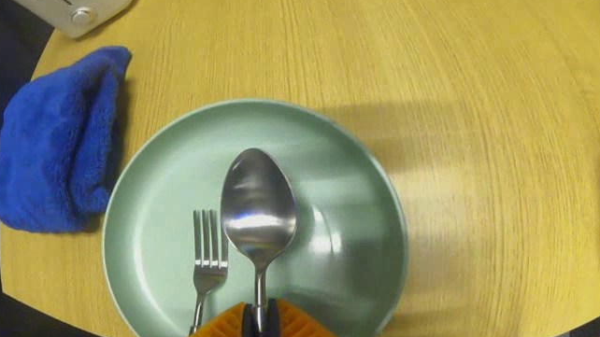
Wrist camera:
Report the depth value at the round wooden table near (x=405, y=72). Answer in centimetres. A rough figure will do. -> 21 cm
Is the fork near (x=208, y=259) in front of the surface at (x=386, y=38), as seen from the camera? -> yes
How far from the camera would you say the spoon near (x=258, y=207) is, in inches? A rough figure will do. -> 6 in
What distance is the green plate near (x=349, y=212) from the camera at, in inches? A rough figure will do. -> 7 in
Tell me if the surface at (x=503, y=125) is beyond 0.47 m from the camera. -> no
